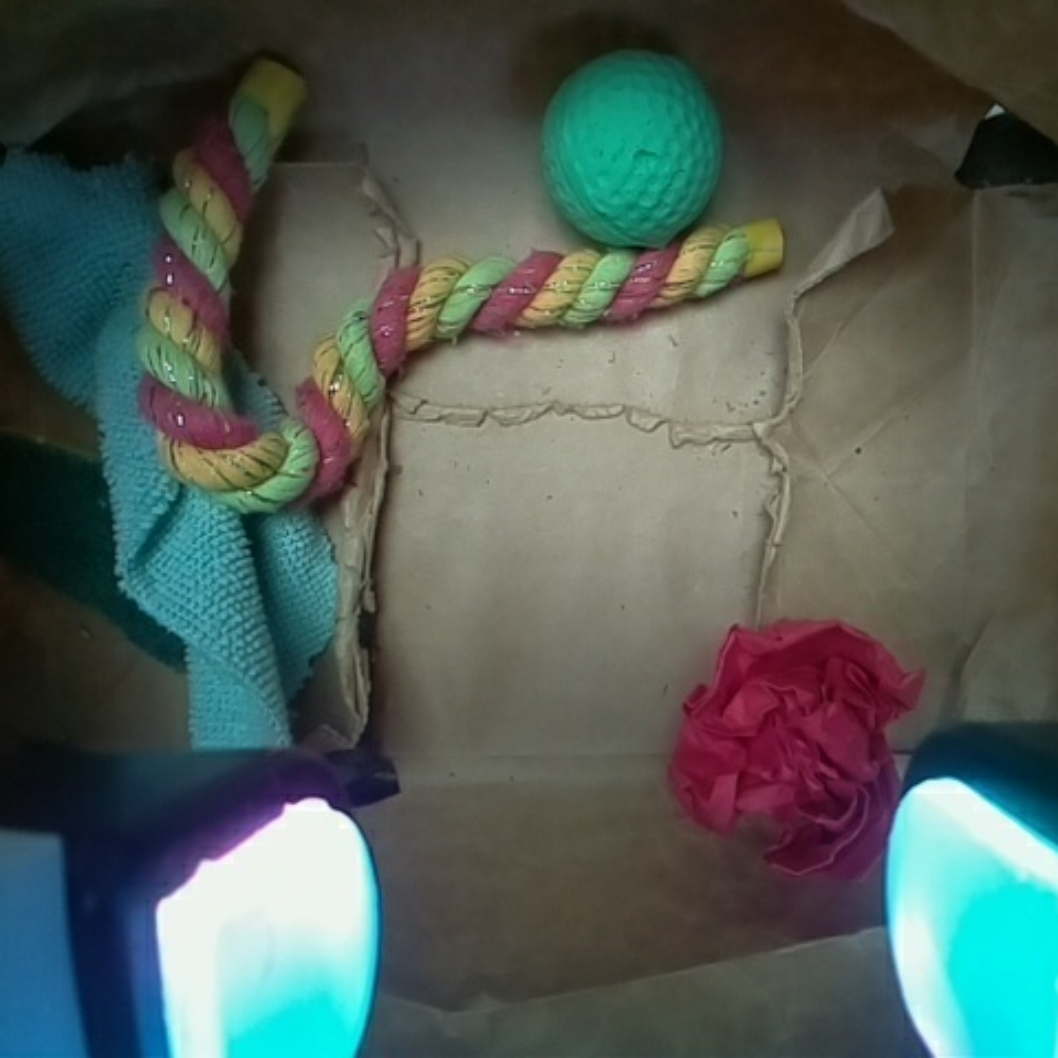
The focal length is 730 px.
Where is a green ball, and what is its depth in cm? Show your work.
Position in the image: (633, 148)
Opposite edges: (631, 51), (631, 247)
Size in the image = 247 − 51 = 196 px
Actual size ≈ 4.2 cm
Depth = focal length × actual size ÷ size in the image = 730 × 4.2 ÷ 196 = 15.6 cm
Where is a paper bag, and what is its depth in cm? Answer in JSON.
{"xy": [574, 549], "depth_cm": 20.3}
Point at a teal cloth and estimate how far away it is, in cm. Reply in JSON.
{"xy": [166, 497], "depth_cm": 15.4}
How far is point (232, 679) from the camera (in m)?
0.15
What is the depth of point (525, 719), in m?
0.20
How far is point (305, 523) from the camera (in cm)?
18.1
